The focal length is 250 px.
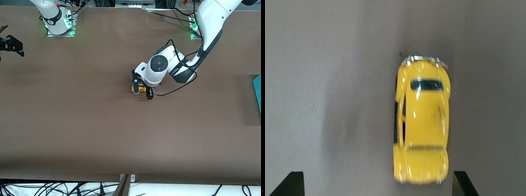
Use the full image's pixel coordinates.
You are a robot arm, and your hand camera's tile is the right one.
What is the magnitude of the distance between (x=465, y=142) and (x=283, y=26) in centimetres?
19.7

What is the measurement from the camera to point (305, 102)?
22.5 centimetres

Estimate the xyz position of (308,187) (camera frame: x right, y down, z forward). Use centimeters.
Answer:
(-7.9, 8.1, 23.2)

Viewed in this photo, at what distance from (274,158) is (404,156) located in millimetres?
117

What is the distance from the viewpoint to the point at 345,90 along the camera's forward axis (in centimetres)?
22.7

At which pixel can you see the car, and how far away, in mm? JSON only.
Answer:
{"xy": [421, 123], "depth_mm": 195}

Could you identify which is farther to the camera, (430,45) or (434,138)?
(430,45)

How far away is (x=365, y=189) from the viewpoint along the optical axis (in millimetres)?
237

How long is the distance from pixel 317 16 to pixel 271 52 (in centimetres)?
5.1

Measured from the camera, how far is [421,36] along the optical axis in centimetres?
22.8

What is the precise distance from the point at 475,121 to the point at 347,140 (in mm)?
121

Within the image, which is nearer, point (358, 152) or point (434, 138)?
point (434, 138)

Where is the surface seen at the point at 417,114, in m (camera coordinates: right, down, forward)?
(0.017, 0.012, 0.194)

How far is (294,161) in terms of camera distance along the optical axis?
22.9 cm

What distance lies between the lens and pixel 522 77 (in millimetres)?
241

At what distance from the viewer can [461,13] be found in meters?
0.229

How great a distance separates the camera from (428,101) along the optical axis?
194 mm
